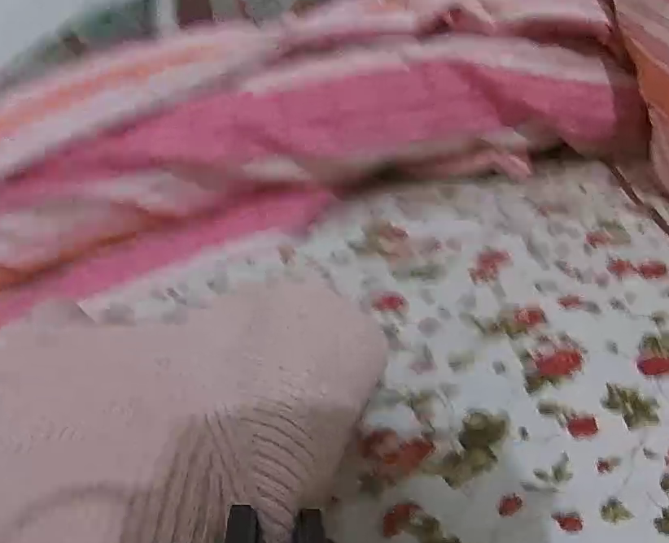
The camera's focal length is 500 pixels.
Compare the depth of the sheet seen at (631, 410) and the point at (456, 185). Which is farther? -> The point at (456, 185)
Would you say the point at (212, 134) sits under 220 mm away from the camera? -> Nope
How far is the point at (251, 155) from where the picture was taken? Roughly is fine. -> 404 mm
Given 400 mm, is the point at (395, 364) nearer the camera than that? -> Yep
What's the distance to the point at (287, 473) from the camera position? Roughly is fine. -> 115 mm
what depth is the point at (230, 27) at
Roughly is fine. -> 487 mm
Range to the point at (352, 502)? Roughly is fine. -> 151 mm
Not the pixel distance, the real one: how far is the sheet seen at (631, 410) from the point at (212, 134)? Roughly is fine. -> 358 mm
